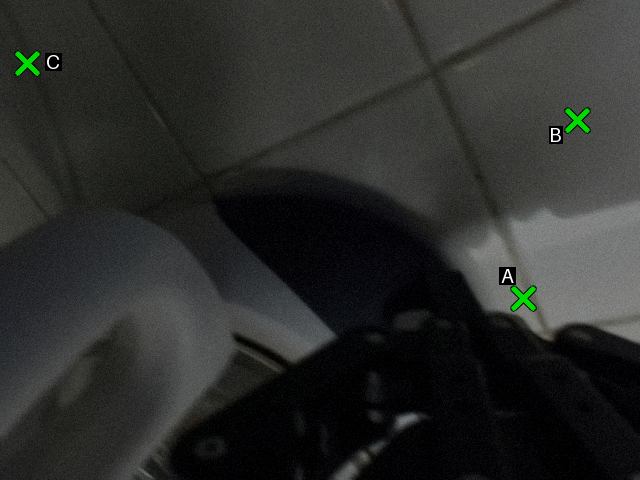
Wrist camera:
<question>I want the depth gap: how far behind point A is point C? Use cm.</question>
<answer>4.2 centimeters.</answer>
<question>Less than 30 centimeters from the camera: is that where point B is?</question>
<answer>Yep.</answer>
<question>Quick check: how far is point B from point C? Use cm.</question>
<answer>22.7 centimeters.</answer>
